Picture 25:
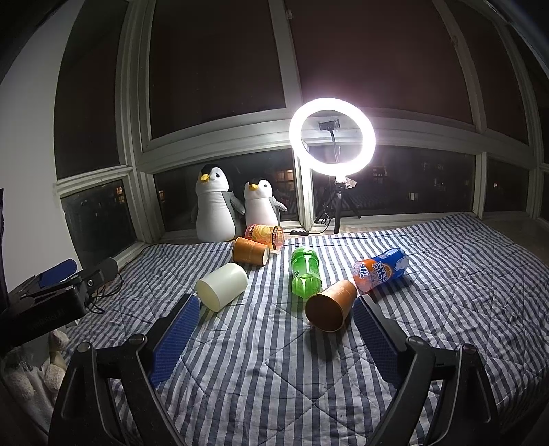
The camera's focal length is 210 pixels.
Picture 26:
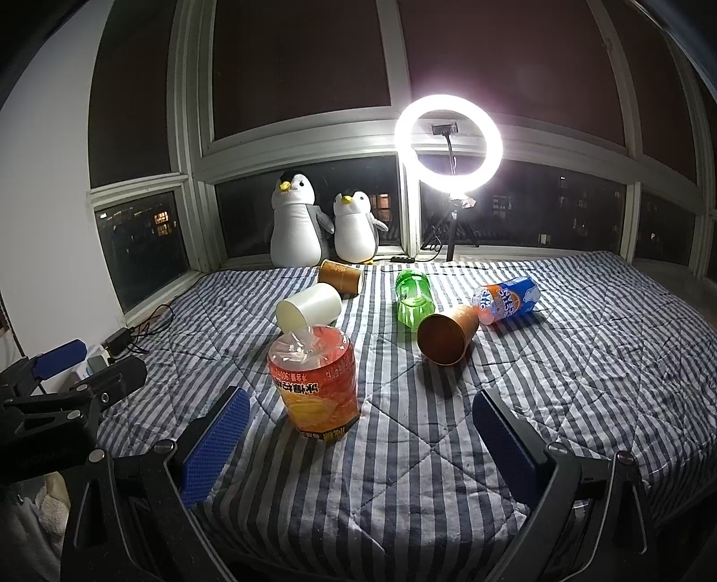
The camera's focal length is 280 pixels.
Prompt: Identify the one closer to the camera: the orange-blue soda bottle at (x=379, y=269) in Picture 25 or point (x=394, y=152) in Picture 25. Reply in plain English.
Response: The orange-blue soda bottle at (x=379, y=269) in Picture 25 sits closer.

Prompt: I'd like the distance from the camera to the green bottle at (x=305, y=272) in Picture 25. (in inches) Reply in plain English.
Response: Looks like 16.0 inches.

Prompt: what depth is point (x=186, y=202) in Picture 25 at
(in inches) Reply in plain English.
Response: About 34.7 inches.

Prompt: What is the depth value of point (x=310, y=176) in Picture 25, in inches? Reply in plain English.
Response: 29.3 inches.

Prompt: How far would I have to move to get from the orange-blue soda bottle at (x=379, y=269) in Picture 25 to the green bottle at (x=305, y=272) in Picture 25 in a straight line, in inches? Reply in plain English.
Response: Approximately 6.0 inches.

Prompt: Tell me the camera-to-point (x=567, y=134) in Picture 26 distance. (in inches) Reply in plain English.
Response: The depth is 21.8 inches.

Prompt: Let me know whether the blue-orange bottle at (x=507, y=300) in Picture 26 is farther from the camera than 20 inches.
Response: no

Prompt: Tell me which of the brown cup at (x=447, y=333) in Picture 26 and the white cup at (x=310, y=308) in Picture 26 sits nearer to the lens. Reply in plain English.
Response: Going with the brown cup.

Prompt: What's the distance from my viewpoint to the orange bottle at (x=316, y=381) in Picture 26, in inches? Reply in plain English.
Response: The orange bottle at (x=316, y=381) in Picture 26 sits about 9.1 inches away.

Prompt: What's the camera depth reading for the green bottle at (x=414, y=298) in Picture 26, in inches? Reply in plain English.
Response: I'd estimate 16.8 inches.

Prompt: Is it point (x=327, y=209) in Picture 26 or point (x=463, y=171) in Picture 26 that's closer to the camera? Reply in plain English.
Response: Point (x=463, y=171) in Picture 26, it seems.

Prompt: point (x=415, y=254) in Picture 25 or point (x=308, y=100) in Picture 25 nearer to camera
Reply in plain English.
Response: Point (x=415, y=254) in Picture 25 is closest.

